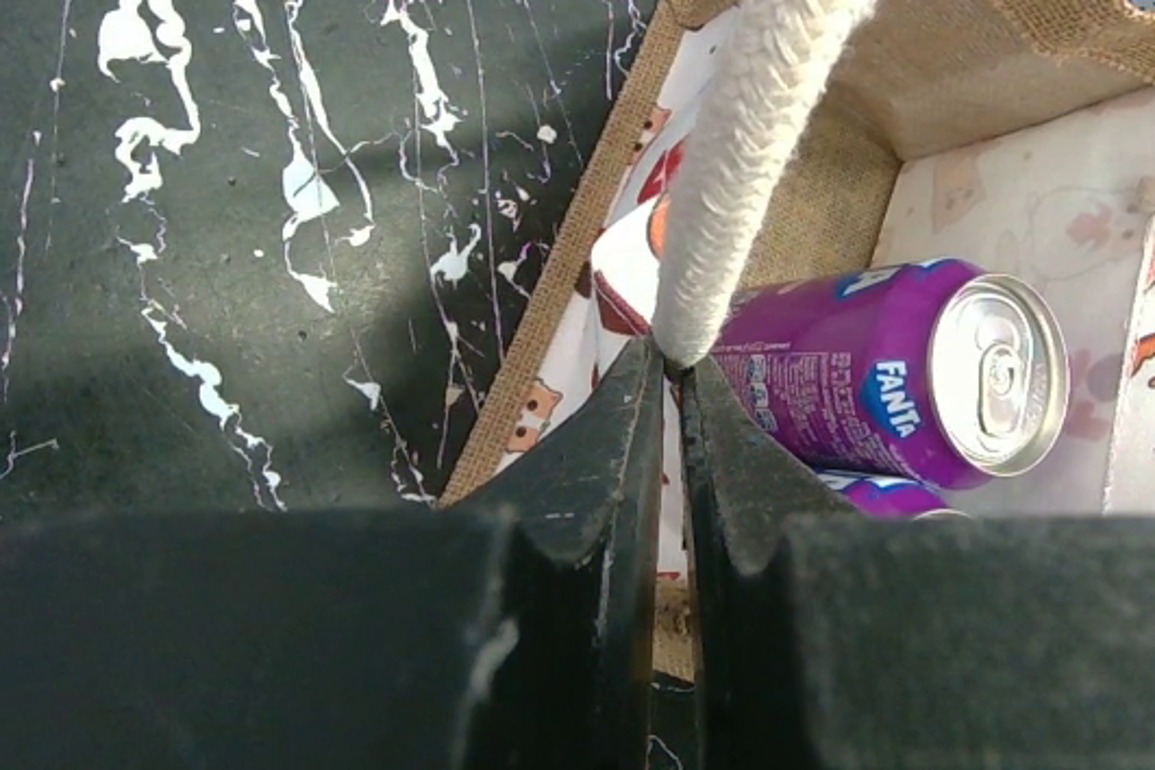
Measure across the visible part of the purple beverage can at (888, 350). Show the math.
True size ≈ 5.8 cm
Edges: (877, 268), (906, 475)
Apparent size = √((906 − 877)² + (475 − 268)²) = 209 px
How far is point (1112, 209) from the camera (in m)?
0.261
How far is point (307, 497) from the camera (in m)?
0.243
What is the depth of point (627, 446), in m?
0.099
